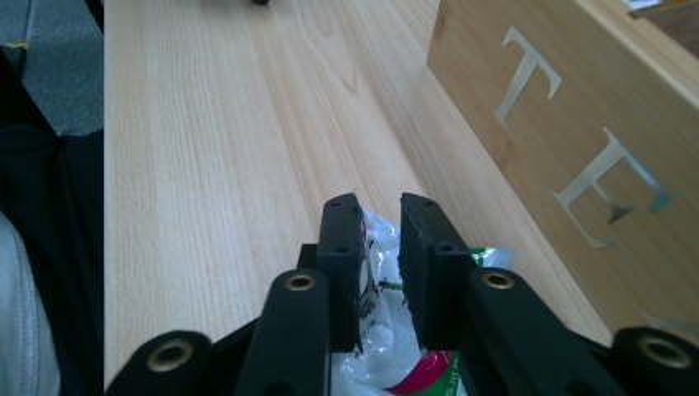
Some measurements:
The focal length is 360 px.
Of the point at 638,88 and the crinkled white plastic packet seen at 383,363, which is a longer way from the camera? It would be the crinkled white plastic packet seen at 383,363.
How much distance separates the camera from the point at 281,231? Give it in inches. The depth is 5.8 in.
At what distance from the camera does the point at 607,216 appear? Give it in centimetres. Depth: 11.6 cm.
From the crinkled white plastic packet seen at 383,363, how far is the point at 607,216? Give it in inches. Best guess: 3.5 in.
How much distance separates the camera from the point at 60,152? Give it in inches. 10.3 in.
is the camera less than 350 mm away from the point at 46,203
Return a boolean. true
